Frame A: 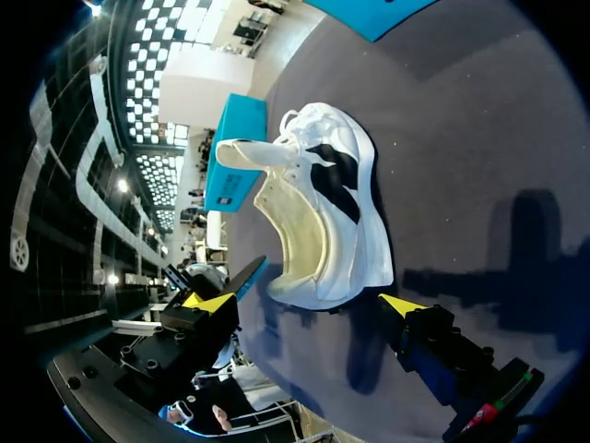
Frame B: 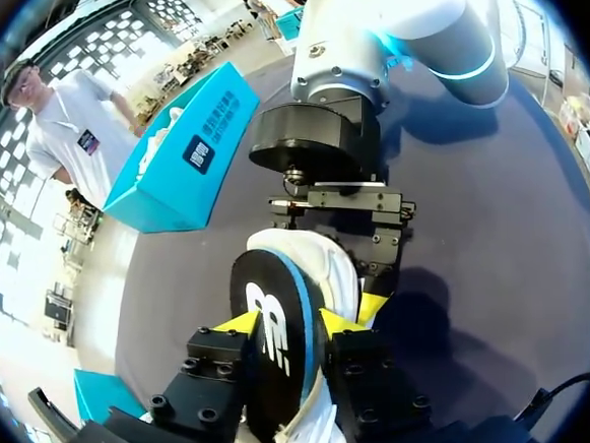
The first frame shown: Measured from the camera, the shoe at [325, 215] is 16.8 centimeters away.
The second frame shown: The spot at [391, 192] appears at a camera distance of 13.4 centimeters.
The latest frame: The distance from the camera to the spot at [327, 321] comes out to 9.4 centimeters.
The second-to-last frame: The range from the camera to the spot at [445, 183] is 14.7 centimeters.
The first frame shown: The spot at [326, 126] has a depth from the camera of 21.4 centimeters.
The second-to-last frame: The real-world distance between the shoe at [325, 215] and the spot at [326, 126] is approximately 12.2 centimeters.
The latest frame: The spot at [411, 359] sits 13.9 centimeters from the camera.
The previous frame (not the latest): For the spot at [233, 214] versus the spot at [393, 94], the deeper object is the spot at [233, 214].
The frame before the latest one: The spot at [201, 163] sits 646.8 centimeters from the camera.
